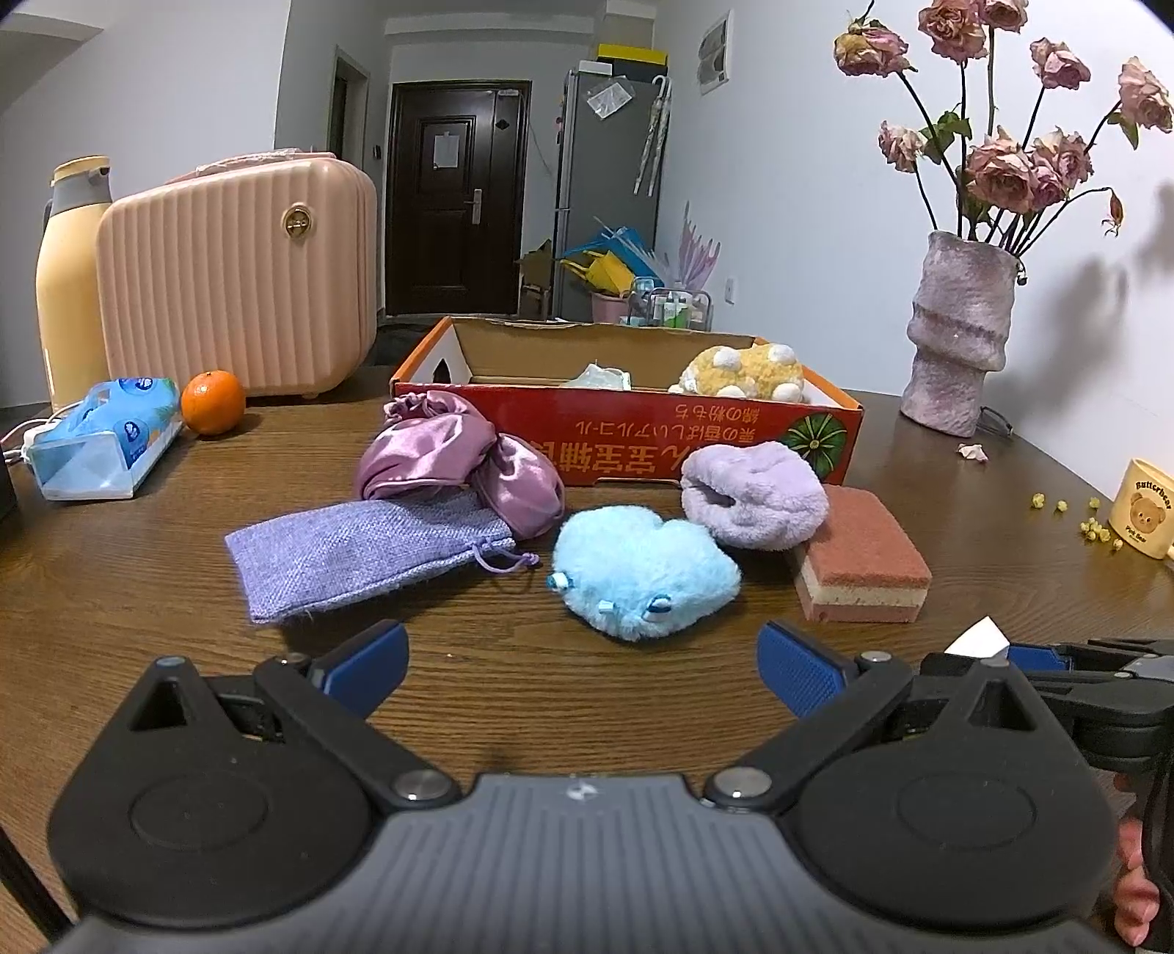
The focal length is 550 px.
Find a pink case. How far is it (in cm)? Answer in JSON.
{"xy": [242, 266], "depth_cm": 40.3}
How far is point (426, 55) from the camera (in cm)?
338.2
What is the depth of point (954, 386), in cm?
54.1
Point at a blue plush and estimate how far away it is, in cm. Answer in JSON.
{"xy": [637, 574], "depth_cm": 23.3}
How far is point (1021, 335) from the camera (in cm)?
61.0
